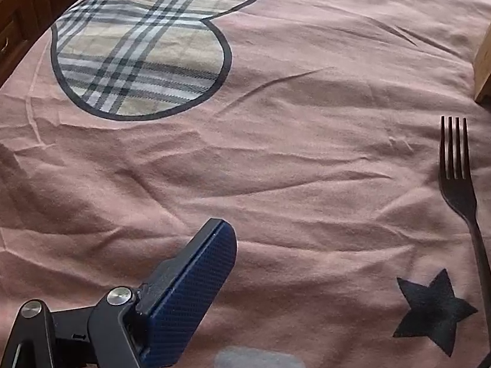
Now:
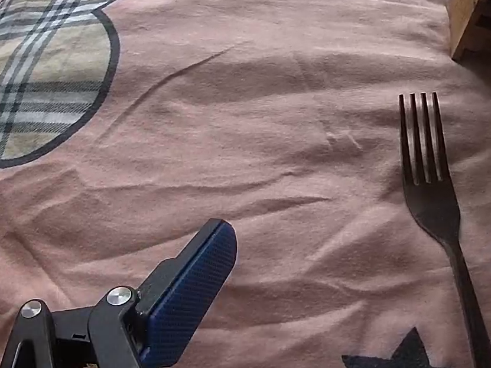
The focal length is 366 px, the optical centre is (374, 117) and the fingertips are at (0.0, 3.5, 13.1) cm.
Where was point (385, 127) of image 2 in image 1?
[428, 138]
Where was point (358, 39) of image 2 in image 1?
[410, 78]
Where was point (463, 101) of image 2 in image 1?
[482, 130]
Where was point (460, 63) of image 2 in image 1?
[481, 105]
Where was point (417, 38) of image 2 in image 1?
[451, 84]
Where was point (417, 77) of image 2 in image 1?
[450, 109]
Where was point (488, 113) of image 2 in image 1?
out of view
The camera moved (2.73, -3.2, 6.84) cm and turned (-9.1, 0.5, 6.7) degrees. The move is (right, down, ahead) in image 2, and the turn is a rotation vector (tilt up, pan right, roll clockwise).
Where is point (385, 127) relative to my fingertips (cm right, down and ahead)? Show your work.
Same point in image 1: (428, 138)
Lens distortion: small
Corrected for the turn = (428, 138) rotated by (9.1, -0.5, -6.7) degrees = (424, 74)
Disparity in y = 74 - 127 = -53 px
Pixels from centre = 74 - 117 = -43 px
Depth = (focal length * move down - pixels from centre * move ahead) / disparity = (366 * (-3.2) - (-43) * 6.84) / (-53) = (-1171.2 - (-294.12)) / (-53) = -877.08 / (-53) = 16.5 cm
Right of the camera = (x - centre x) * depth / focal length = (385 - 374) * 16.5 / 366 = 0.5 cm
Down from the camera = (y - centre y) * depth / focal length = (127 - 117) * 16.5 / 366 = 0.5 cm
Offset = (right, down, depth) - fingertips = (0.5, 0.5, 16.5) - (0.0, 3.5, 13.1) = (0.5, -3.0, 3.4) cm
Would closing now pinch that exact spot? no
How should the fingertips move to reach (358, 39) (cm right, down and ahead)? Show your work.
Same point in image 1: (410, 78)
Lens distortion: small
Corrected for the turn = (410, 78) rotated by (9.1, -0.5, -6.7) degrees = (399, 14)
Disparity in x = 399 - 358 = 41 px
Pixels from centre = 399 - 374 = 25 px
Depth = (focal length * move right - pixels from centre * move ahead) / disparity = (366 * 2.73 - 25 * 6.84) / 41 = (999.18 - 171) / 41 = 828.18 / 41 = 20.2 cm
Right of the camera = (x - centre x) * depth / focal length = (358 - 374) * 20.2 / 366 = -0.9 cm
Down from the camera = (y - centre y) * depth / focal length = (39 - 117) * 20.2 / 366 = -4.3 cm
Offset = (right, down, depth) - fingertips = (-0.9, -4.3, 20.2) - (0.0, 3.5, 13.1) = (-0.9, -7.8, 7.1) cm
Would closing now pinch that exact spot? no
